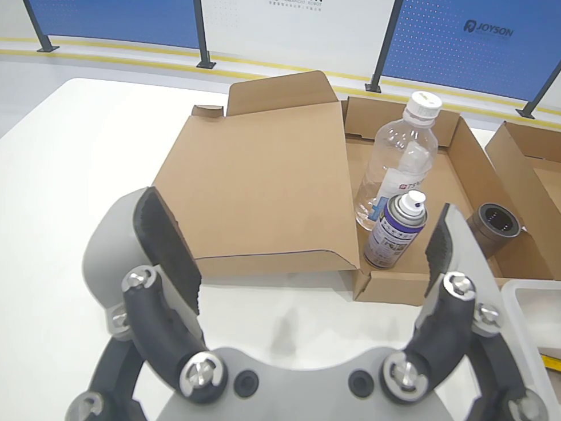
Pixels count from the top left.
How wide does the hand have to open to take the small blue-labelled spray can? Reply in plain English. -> My estimate is 40 mm.
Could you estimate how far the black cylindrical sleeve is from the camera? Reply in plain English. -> Roughly 324 mm from the viewpoint.
